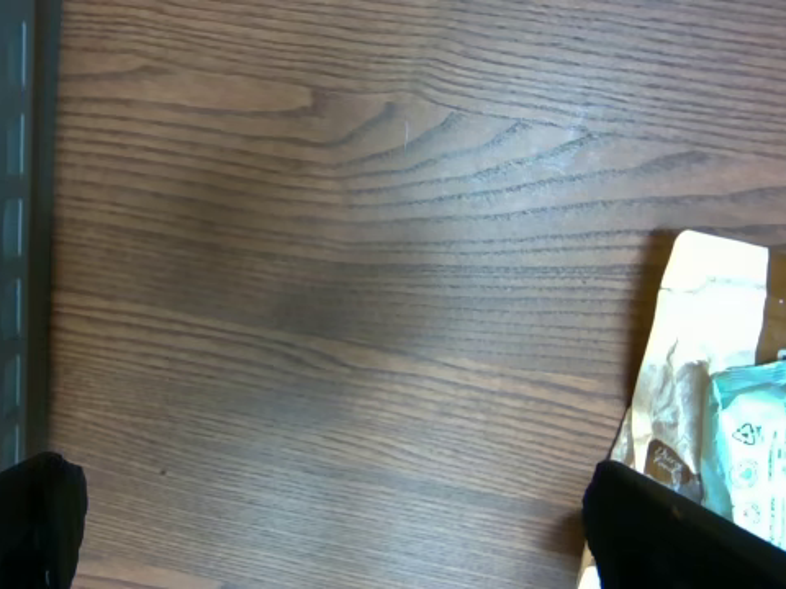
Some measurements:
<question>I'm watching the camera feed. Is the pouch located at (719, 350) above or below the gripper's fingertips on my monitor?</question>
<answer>above</answer>
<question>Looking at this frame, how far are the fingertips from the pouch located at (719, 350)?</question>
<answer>0.224 m</answer>
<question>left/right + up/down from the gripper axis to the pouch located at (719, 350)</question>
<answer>right 0.175 m; down 0.053 m</answer>
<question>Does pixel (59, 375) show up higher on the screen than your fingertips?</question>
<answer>yes</answer>
